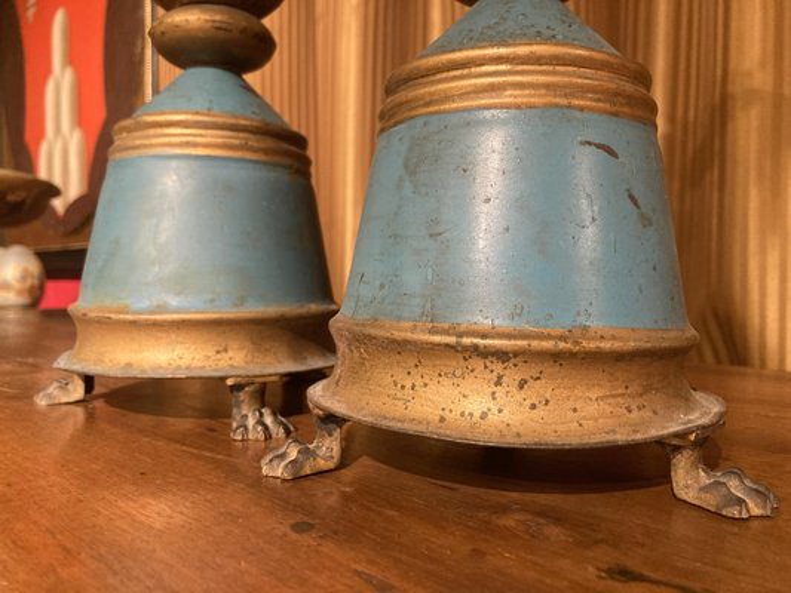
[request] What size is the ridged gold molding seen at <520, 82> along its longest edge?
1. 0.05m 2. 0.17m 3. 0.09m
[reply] 3
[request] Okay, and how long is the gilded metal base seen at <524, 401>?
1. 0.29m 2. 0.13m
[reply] 2
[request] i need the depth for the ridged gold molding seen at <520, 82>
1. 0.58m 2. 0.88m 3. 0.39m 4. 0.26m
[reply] 3
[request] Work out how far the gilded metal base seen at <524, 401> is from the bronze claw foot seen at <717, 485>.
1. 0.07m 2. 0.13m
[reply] 1
